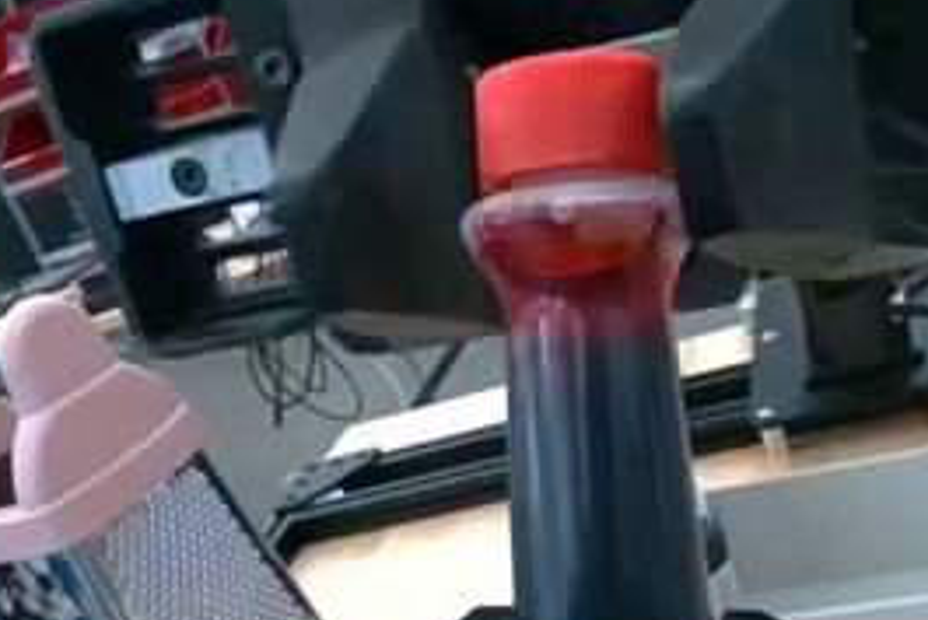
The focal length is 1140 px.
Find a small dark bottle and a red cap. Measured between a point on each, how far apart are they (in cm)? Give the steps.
Small dark bottle: pixel (611, 534), depth ≈ 9.7 cm
Red cap: pixel (569, 120), depth ≈ 9.8 cm
Gap in the image plane ≈ 3.6 cm
Depth gap = 9.8 - 9.7 = 0.1 cm
Straight-line distance = sqrt(gap in the image plane^2 + depth gap^2) = sqrt(3.6^2 + 0.1^2) = 3.6 cm
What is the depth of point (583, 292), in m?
0.097
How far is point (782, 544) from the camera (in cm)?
48.2
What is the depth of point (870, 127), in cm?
13.4
